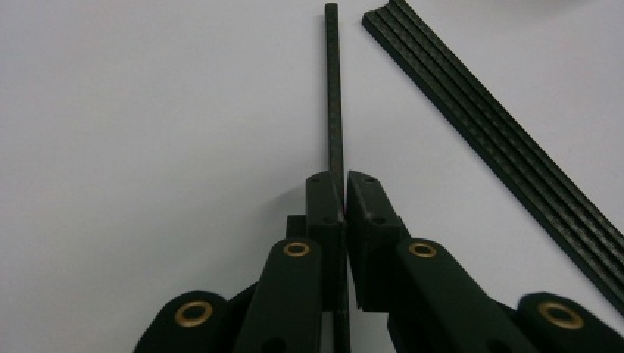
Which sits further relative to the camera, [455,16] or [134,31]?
[455,16]

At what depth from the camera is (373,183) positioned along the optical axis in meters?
0.09

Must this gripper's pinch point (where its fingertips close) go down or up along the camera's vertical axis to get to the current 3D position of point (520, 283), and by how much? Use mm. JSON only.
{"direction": "down", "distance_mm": 30}

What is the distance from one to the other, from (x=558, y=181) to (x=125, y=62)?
185mm

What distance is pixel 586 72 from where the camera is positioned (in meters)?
0.16

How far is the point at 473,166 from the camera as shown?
0.422 feet

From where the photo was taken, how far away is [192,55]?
0.14 metres

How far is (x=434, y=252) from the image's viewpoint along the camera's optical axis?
70 mm

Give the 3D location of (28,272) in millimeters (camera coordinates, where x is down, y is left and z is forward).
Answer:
(30, 90, 100)

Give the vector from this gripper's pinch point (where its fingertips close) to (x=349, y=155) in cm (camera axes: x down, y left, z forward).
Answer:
(-1.6, -0.5, 1.2)

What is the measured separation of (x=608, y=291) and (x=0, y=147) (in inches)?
8.82

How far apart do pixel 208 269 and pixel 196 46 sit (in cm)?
9.7

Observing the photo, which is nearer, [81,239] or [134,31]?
[81,239]

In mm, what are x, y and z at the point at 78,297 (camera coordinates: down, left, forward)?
(38, 73, 99)

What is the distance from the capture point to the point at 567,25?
0.17 meters

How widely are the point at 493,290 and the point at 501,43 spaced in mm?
122

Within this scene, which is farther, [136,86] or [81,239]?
[136,86]

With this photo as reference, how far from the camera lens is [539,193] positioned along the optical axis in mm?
123

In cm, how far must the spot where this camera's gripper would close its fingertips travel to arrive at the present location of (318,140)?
2.7

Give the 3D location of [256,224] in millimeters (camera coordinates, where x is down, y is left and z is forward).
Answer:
(17, 19, 112)

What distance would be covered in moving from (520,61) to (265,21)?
12.6 centimetres

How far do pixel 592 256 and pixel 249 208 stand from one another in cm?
12.6

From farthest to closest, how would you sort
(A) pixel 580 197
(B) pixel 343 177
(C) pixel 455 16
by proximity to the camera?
(C) pixel 455 16 → (A) pixel 580 197 → (B) pixel 343 177

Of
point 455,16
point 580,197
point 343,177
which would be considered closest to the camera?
point 343,177

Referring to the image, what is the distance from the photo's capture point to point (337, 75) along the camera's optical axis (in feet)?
0.45

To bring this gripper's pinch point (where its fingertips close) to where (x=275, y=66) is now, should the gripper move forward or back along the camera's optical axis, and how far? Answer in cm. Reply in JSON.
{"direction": "forward", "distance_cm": 2.7}

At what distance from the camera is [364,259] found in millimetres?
77
